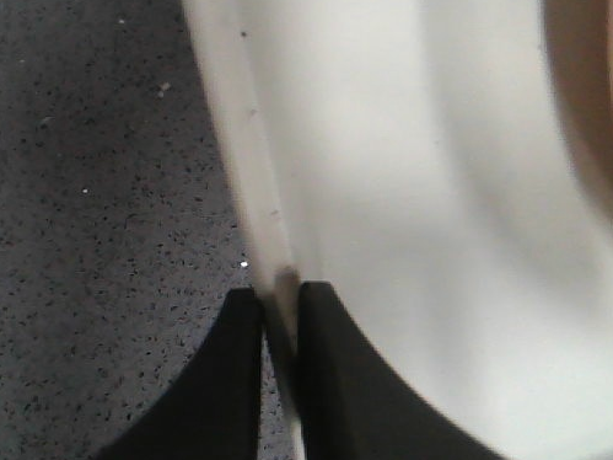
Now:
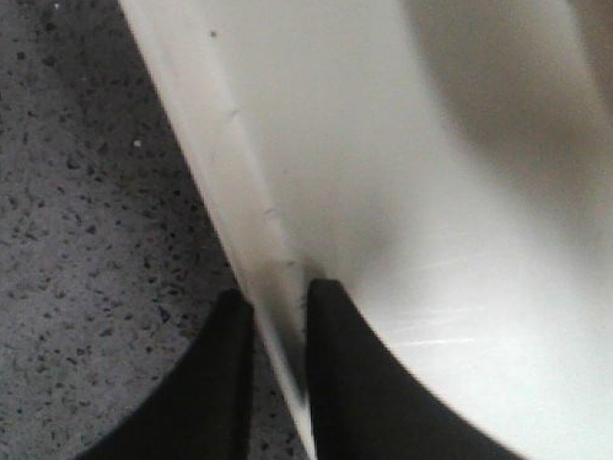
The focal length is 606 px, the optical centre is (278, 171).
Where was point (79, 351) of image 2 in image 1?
[29, 315]
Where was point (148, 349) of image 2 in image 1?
[75, 312]
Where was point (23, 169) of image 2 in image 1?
[13, 202]
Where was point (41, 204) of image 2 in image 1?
[20, 223]
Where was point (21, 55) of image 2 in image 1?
[24, 140]
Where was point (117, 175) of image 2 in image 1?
[71, 206]
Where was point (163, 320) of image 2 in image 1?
[88, 293]
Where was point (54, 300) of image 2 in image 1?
[18, 283]
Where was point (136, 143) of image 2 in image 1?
[85, 189]
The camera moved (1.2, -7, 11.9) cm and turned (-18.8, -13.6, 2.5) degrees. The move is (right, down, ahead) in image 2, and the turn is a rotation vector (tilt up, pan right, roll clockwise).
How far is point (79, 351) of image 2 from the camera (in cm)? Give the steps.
In image 1: (29, 315)
Lens distortion: small
Without the rotation = (29, 315) rotated by (18.8, 13.6, -2.5) degrees = (191, 117)
Shift in y = 117 - 351 = -234 px
Pixels from centre = 117 - 171 = -54 px
Depth = (focal length × move down - pixels from centre × move ahead) / shift = (606 × (-7) - (-54) × 11.9) / (-234) = (-4242 - (-642.6)) / (-234) = -3599.4 / (-234) = 15.4 cm
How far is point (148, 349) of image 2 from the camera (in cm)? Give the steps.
In image 1: (75, 312)
Lens distortion: small
Without the rotation = (75, 312) rotated by (18.8, 13.6, -2.5) degrees = (231, 113)
Shift in y = 113 - 349 = -236 px
Pixels from centre = 113 - 171 = -58 px
Depth = (focal length × move down - pixels from centre × move ahead) / shift = (606 × (-7) - (-58) × 11.9) / (-236) = (-4242 - (-690.2)) / (-236) = -3551.8 / (-236) = 15.1 cm
